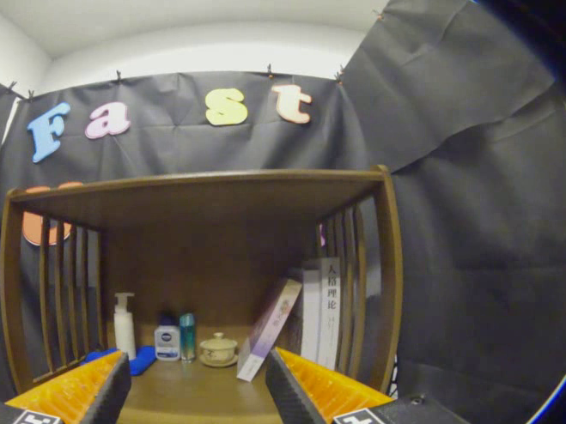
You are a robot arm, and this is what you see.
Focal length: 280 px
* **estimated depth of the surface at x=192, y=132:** 114.2 cm
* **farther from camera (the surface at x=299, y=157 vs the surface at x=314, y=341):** the surface at x=299, y=157
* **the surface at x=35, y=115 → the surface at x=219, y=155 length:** 107.6 cm
